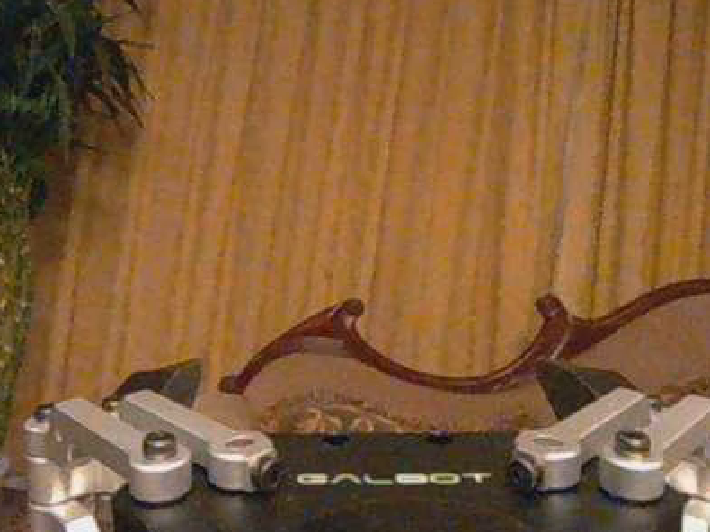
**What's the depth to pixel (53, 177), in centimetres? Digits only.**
248

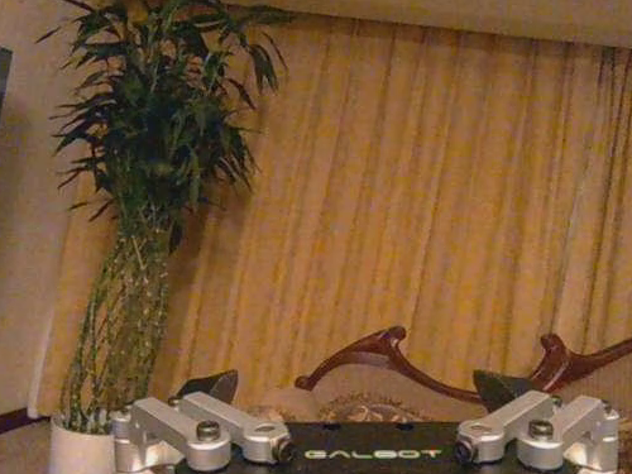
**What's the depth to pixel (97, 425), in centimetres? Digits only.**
184

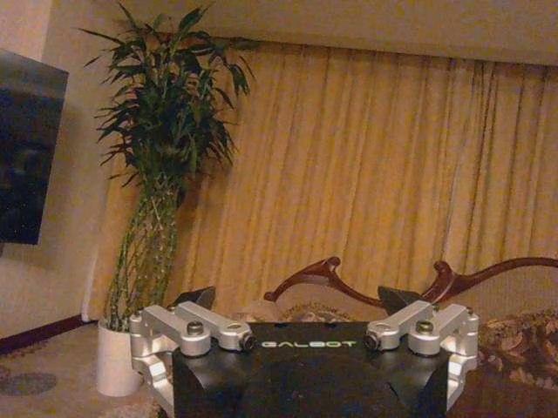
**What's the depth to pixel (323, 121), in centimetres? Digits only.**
244

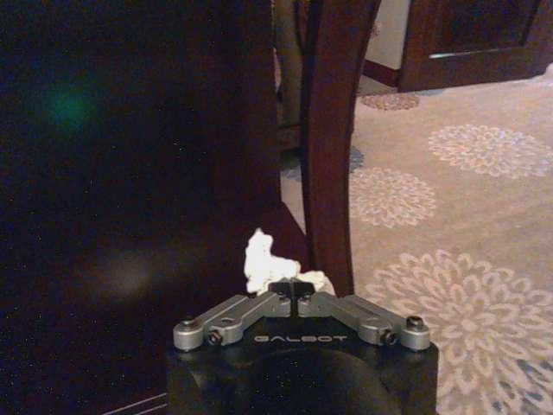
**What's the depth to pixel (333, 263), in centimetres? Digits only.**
56

